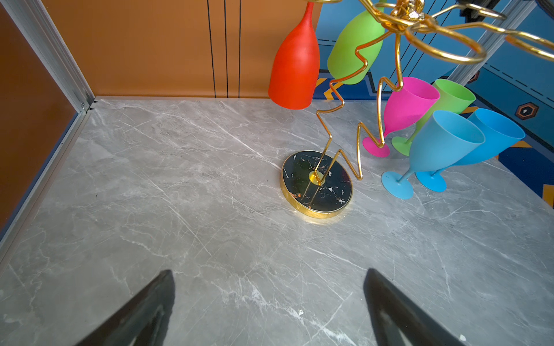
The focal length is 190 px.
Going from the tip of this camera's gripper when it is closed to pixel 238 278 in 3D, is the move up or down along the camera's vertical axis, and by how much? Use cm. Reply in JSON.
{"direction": "down", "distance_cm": 10.6}

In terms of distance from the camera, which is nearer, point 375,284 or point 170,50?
point 375,284

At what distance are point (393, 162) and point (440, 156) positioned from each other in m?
0.169

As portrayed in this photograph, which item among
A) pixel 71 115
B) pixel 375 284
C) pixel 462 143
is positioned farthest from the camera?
pixel 71 115

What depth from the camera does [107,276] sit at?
278mm

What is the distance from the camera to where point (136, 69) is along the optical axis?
51.0 centimetres

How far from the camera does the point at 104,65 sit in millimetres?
487

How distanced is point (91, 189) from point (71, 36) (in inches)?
13.62

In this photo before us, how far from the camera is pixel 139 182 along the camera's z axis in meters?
0.372

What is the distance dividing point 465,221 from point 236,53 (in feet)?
2.180

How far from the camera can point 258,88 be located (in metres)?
0.614

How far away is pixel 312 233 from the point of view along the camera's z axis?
0.359 meters

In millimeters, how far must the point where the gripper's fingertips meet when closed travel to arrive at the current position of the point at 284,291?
239

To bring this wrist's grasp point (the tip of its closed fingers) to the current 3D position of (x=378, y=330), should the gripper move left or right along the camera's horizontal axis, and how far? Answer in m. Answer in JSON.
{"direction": "right", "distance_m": 0.049}

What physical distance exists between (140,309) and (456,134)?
511 mm

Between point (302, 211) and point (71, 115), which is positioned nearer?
point (302, 211)

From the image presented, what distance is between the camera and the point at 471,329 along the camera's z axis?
0.301 meters

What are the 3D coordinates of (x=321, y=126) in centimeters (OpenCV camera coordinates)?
(14.7, -11.7, 56.1)

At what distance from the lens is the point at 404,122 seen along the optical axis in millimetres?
436

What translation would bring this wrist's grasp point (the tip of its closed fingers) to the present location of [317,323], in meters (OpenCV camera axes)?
(0.068, 0.156, 0.185)

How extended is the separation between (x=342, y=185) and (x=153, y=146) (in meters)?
0.419

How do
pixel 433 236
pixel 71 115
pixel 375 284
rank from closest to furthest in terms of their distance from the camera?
pixel 375 284 → pixel 433 236 → pixel 71 115

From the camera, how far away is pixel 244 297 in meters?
0.286

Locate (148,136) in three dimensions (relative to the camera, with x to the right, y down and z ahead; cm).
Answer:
(-28.0, -7.2, 44.6)

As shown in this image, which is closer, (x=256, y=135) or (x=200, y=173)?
(x=200, y=173)

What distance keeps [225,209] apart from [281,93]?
0.719 ft

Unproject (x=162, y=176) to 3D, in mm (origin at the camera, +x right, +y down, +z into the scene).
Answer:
(-216, 13, 388)
